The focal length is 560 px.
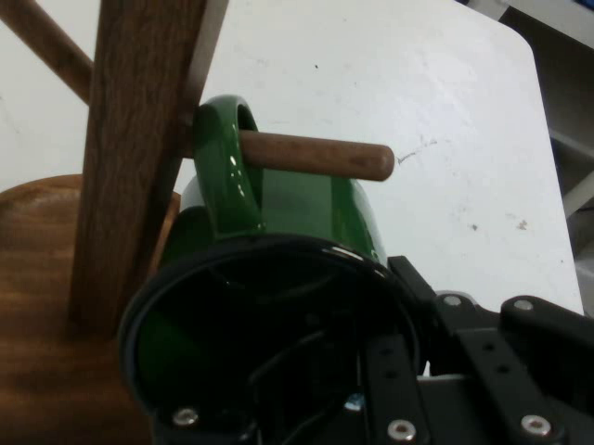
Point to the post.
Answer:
(135, 158)

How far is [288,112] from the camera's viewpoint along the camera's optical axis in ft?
1.30

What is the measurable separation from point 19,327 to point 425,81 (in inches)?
14.70

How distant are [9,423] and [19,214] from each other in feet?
0.31

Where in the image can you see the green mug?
(306, 209)

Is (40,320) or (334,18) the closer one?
(40,320)

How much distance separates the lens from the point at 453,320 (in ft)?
0.46

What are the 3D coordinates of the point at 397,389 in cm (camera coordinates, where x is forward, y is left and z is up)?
(10.7, -1.9, -3.2)

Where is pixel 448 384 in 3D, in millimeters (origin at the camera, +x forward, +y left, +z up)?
(116, -31, -33)

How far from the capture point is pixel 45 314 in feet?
0.80

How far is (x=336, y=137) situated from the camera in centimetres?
40.1

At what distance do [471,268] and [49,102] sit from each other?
282mm

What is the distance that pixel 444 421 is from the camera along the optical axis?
0.345 ft

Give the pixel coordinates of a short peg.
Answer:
(320, 154)

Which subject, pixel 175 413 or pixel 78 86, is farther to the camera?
pixel 78 86

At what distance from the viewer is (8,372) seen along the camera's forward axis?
0.23m

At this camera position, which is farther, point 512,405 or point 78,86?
point 78,86

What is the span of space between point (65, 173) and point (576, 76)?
4.370 feet

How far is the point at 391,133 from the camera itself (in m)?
0.43

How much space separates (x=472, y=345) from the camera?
12.0cm
